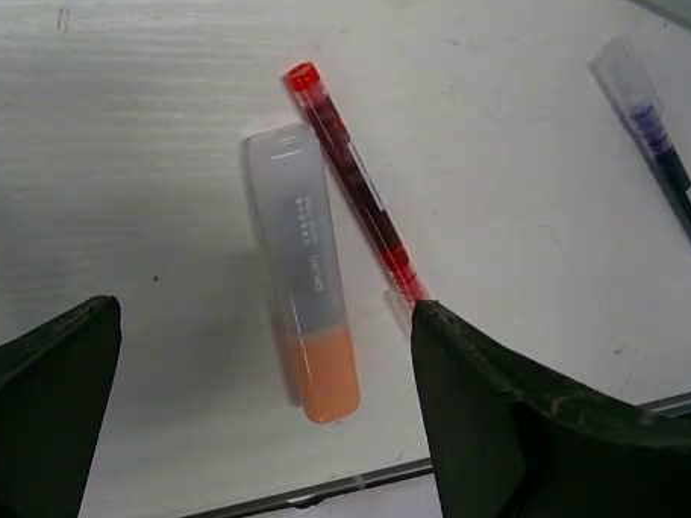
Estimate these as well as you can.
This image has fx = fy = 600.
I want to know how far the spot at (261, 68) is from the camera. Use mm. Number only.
180

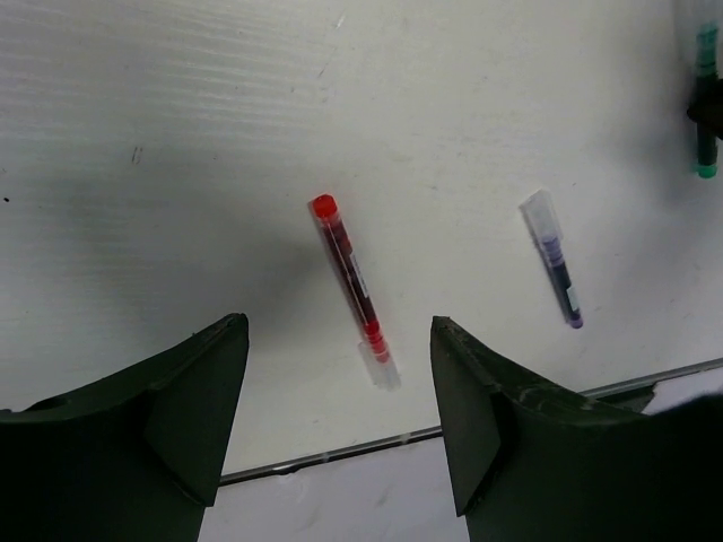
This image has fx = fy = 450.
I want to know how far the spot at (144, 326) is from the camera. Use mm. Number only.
188

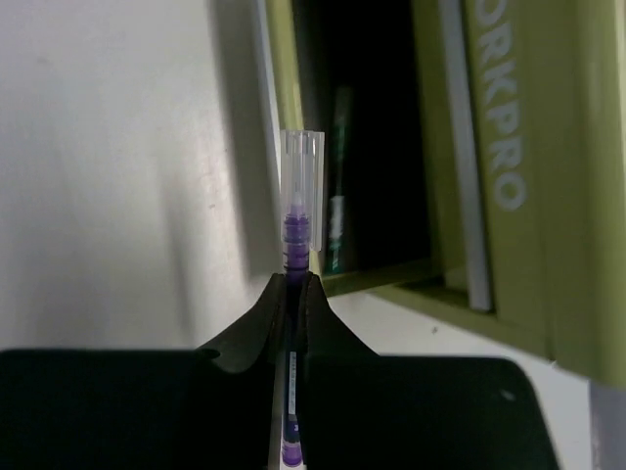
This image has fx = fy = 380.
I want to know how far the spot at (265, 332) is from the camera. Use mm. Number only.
89

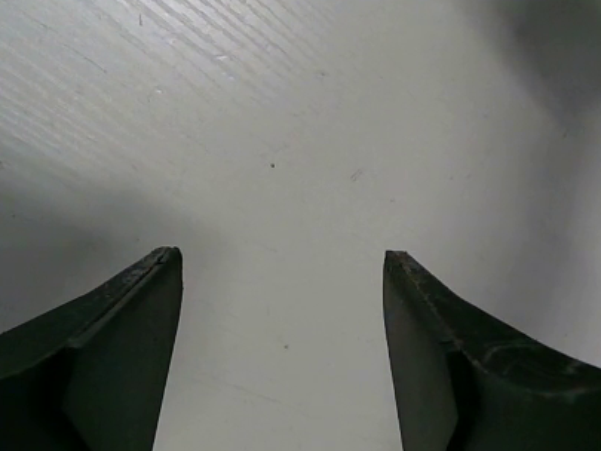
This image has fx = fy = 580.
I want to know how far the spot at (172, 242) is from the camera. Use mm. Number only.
226

